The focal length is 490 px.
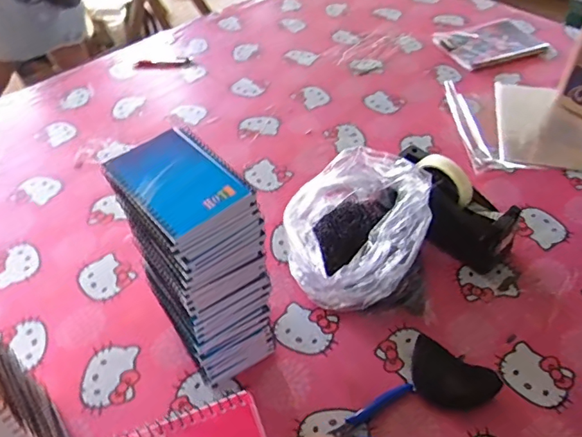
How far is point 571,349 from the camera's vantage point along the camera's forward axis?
24.92 inches

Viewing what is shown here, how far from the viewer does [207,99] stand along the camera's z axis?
1044 millimetres

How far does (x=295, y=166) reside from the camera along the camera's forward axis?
889mm

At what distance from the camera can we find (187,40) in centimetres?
121.0

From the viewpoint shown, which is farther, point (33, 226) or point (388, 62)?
point (388, 62)

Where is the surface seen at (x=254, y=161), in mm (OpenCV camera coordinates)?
(-68, -104, 898)

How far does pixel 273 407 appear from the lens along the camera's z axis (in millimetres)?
591

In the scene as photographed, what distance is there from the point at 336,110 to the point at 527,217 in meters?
0.42

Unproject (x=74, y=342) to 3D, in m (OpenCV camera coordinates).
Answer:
(-0.293, 0.168, 0.661)

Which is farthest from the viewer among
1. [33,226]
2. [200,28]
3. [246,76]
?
[200,28]

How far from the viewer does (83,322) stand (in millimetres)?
682

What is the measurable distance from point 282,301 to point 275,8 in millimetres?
977

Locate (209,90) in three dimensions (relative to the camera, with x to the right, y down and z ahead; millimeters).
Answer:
(-179, -280, 1066)

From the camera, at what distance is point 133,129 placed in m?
0.98

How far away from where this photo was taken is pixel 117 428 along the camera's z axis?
0.58 metres

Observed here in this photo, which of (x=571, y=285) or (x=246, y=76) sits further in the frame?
(x=246, y=76)

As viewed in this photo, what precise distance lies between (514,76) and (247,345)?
0.88 meters

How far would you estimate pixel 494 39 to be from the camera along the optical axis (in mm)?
1157

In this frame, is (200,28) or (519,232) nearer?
(519,232)

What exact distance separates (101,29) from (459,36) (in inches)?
69.63

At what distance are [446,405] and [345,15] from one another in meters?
1.07

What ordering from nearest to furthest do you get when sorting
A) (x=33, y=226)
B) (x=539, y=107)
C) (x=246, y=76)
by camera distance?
1. (x=33, y=226)
2. (x=539, y=107)
3. (x=246, y=76)

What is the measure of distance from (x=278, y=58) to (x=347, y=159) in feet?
1.88
